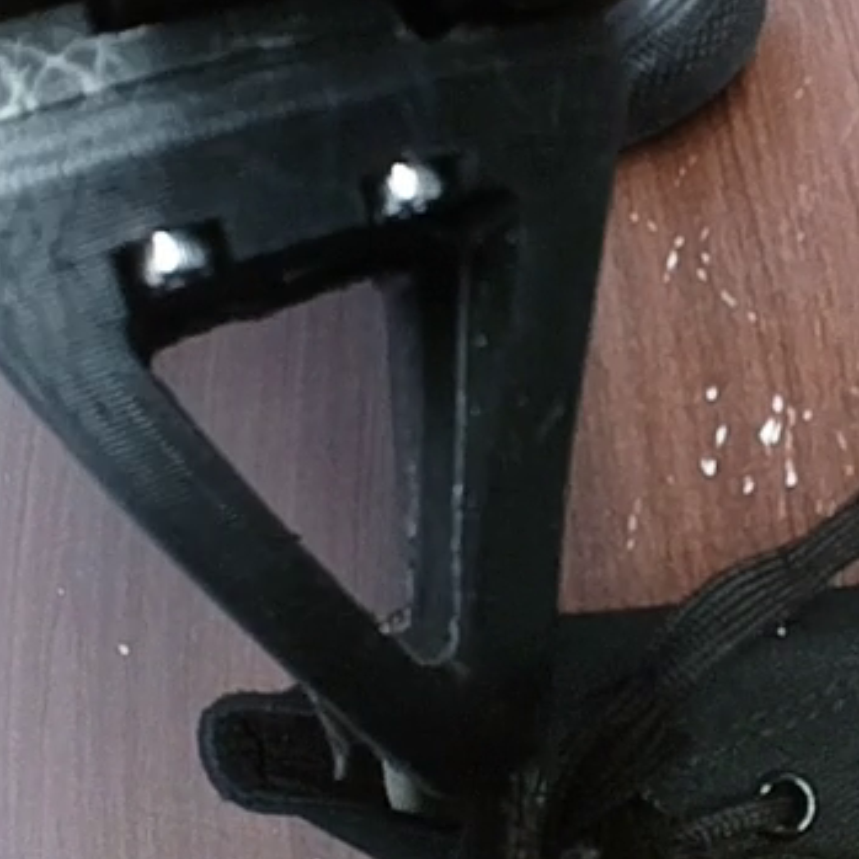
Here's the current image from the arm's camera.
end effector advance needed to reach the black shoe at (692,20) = 0.13 m
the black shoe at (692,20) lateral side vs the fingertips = Right
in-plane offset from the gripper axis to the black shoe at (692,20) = 0.03 m to the right, then 0.09 m up
